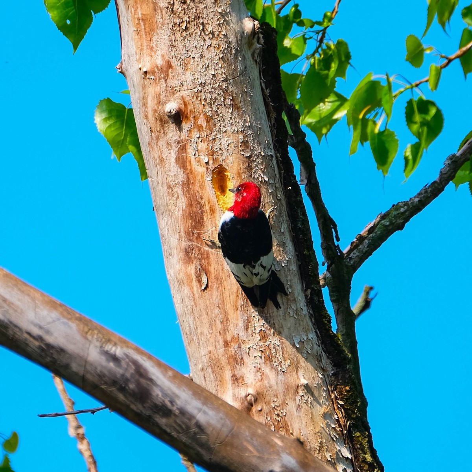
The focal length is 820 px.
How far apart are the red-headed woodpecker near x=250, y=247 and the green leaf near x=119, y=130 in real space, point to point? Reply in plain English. I'd say 1.3 ft.
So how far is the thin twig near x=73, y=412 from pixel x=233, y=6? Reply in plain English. Somewhere around 2.3 ft.
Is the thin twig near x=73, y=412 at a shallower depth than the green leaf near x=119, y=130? Yes
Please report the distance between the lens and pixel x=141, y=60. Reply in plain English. Somewhere near 4.5 ft.
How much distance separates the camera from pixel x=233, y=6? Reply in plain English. The camera is 4.5 ft from pixel x=233, y=6.
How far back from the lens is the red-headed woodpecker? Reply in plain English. It's roughly 4.3 ft from the lens.
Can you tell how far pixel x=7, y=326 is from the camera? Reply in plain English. Its depth is about 3.6 ft.
